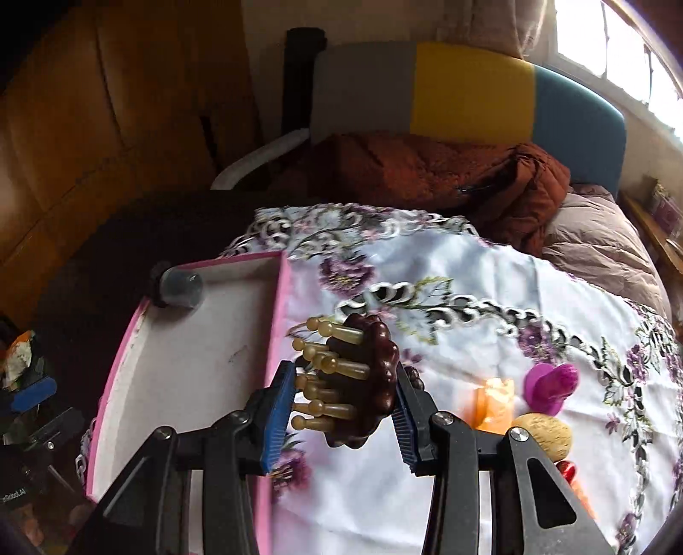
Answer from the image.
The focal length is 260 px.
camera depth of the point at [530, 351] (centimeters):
21
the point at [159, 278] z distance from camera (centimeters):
25
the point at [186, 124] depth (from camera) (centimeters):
78
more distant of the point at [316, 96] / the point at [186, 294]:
point at [316, 96]
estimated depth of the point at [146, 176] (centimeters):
73
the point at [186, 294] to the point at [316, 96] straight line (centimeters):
87
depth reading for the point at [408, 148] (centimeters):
60
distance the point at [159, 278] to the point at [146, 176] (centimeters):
85
